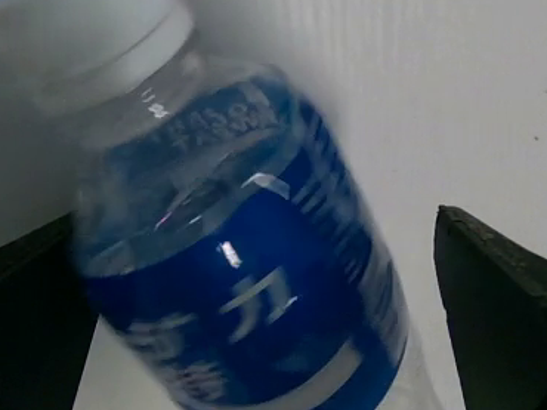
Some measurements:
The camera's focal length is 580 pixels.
I need the depth offset of point x=433, y=375 relative to point x=147, y=178, please. Round it. 0.16 m
Point x=346, y=307 is how far from the camera? Round it. 0.12 m
farther from camera: point x=351, y=17 or point x=308, y=205? point x=351, y=17
What is the distance between the camera and point x=504, y=48? Round it. 0.19 m
Guess how far point x=485, y=333 is from the lens. Round it. 0.11 m
